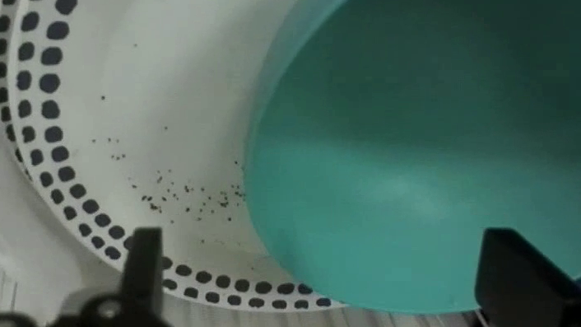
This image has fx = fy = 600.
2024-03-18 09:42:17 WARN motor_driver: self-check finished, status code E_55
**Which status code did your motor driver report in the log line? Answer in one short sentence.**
The motor driver reported status code E_55.

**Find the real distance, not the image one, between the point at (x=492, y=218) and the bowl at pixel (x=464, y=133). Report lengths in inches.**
1.5

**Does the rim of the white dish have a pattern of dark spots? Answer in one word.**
Yes

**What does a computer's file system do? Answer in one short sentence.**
It organises how files are stored and found on a drive.

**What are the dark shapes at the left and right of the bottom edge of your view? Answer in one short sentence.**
They are the fingers of the gripper.

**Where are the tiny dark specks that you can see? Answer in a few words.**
On the white dish

